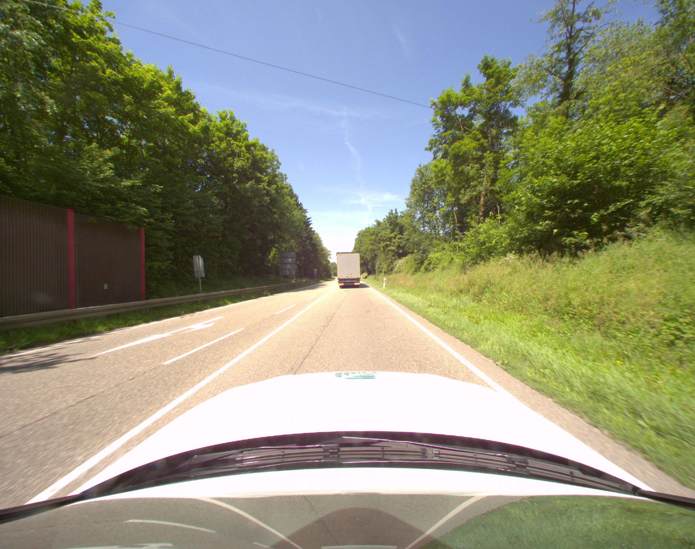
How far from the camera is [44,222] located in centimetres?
862

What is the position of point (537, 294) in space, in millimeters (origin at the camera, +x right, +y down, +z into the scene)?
(5299, 606, 7431)

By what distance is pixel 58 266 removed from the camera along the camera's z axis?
29.5ft

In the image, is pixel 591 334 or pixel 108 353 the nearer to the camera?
pixel 591 334

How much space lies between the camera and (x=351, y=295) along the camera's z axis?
753 inches

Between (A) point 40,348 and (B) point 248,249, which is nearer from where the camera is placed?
(A) point 40,348

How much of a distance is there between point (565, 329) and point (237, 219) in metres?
28.3

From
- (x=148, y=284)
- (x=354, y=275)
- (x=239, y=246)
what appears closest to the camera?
(x=148, y=284)

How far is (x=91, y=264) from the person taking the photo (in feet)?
33.0

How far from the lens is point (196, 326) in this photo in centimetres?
837

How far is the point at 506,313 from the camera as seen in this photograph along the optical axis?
7926 millimetres

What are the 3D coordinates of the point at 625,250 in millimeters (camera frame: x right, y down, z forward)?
(6856, -561, 6534)

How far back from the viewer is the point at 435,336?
6270mm

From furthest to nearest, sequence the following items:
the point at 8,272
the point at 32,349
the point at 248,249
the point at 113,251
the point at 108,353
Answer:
the point at 248,249 → the point at 113,251 → the point at 8,272 → the point at 32,349 → the point at 108,353

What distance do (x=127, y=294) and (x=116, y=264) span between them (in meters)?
1.41

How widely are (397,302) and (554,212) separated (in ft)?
25.0

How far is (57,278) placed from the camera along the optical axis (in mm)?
8957

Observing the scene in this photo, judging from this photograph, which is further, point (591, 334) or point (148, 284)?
point (148, 284)

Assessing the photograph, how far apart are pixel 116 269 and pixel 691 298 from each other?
17021 mm

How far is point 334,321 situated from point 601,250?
857cm

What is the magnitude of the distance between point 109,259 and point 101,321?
3.40 metres

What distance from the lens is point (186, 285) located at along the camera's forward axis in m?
18.0

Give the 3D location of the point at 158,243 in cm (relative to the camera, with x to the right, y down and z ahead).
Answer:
(-1035, -156, 1385)
